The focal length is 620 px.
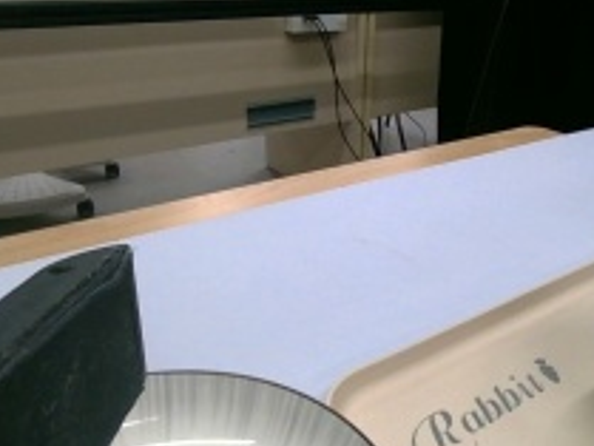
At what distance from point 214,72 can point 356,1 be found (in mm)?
391

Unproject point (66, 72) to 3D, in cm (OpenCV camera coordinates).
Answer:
(-46.9, -31.1, 133.2)

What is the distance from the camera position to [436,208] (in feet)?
1.668

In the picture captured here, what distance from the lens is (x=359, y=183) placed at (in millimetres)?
557

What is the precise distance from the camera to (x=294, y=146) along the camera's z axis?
2.048m

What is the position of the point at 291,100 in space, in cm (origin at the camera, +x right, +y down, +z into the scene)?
(-1.0, -31.9, 162.6)

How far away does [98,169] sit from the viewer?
2103mm

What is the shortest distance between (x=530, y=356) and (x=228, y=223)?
251 mm

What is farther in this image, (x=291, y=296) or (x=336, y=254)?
(x=336, y=254)

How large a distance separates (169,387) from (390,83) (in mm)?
1602

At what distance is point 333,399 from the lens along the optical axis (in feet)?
0.928

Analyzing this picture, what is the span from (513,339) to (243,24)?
128.2 cm

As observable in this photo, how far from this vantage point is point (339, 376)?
31.4cm

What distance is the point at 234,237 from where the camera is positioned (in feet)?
1.508

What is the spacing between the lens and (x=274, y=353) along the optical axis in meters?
0.334

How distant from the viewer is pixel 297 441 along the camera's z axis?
0.805ft

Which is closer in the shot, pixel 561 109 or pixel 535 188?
pixel 535 188

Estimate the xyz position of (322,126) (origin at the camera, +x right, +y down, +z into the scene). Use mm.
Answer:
(75, -267, 1714)

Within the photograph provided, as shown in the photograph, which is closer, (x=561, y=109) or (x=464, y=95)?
(x=561, y=109)

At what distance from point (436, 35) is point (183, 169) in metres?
0.999

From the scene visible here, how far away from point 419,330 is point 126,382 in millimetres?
277

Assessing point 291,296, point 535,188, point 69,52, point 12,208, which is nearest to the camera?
point 291,296

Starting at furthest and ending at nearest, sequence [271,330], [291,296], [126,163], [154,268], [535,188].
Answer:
[126,163], [535,188], [154,268], [291,296], [271,330]
